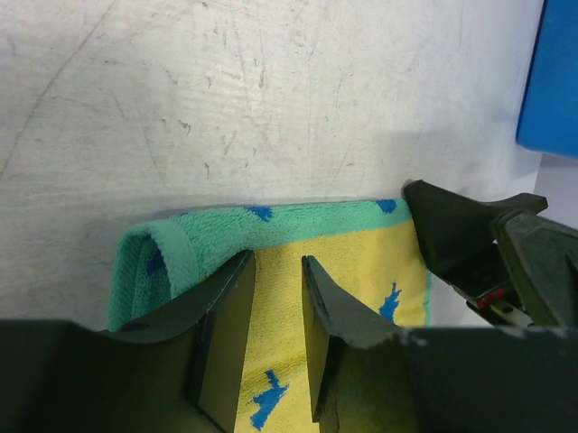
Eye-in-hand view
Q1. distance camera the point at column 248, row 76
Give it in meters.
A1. 0.134 meters

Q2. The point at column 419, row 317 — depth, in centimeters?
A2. 29.7 centimeters

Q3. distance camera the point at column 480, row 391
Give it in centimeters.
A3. 3.0 centimeters

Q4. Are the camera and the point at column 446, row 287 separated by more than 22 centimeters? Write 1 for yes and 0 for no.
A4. 1

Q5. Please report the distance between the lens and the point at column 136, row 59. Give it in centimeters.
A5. 10.5 centimeters

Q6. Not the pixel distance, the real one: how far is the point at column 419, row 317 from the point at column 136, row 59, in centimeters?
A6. 27.9 centimeters

